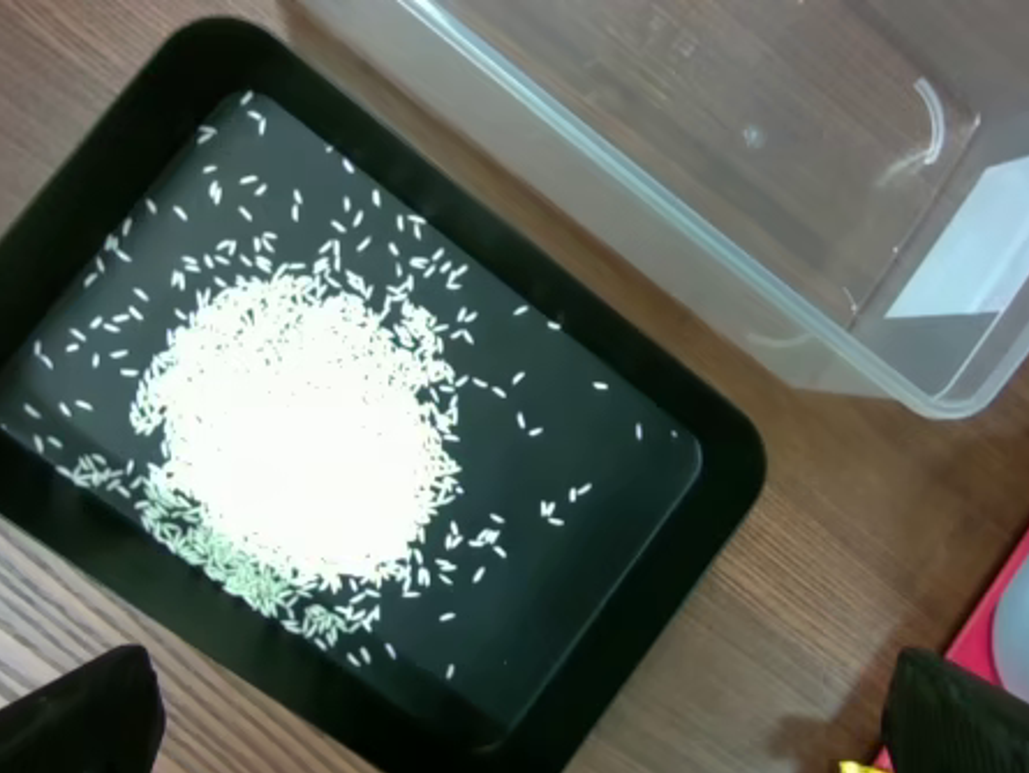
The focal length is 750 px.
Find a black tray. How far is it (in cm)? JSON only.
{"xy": [472, 739], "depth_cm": 31.3}
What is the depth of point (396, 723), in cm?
30.5
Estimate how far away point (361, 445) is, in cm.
30.3
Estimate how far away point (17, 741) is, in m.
0.070
